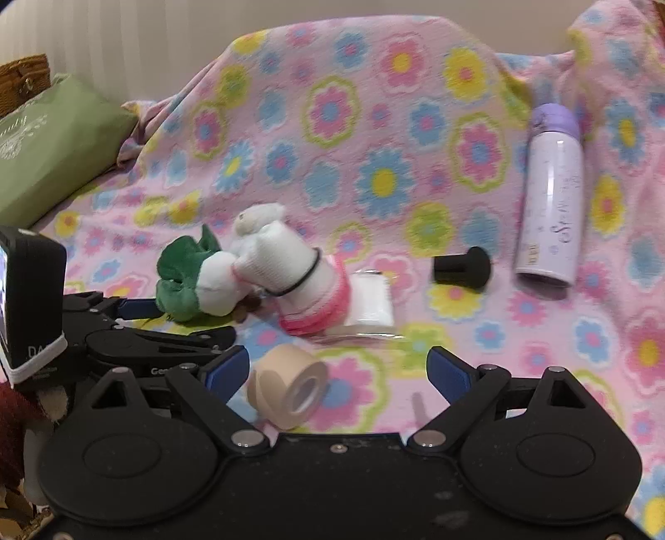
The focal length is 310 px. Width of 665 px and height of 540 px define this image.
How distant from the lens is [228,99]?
0.333 meters

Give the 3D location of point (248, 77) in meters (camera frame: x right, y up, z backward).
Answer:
(-0.116, 0.246, -0.318)

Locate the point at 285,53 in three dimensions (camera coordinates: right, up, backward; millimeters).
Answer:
(-66, 264, -297)

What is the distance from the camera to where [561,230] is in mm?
223

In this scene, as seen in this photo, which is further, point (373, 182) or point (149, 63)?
point (149, 63)

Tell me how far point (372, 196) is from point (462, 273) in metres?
0.124

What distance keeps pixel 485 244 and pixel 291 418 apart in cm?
24.5

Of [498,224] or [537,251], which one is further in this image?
[498,224]

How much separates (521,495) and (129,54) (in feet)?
2.324

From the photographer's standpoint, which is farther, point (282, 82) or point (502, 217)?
point (282, 82)

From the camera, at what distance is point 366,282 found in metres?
0.248

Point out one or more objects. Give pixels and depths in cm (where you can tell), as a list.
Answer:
- lilac bottle (549, 200): 23.3 cm
- beige tape roll (287, 386): 15.4 cm
- fluffy plush (258, 218)
- black knob (461, 268): 26.4 cm
- green plush (187, 283): 22.9 cm
- rolled cloth (299, 274): 19.8 cm

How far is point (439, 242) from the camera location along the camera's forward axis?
0.999ft

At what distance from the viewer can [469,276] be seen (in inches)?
10.30

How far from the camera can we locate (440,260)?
0.902ft

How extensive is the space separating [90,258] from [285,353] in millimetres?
352

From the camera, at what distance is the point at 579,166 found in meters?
0.224

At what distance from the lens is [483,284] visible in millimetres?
260
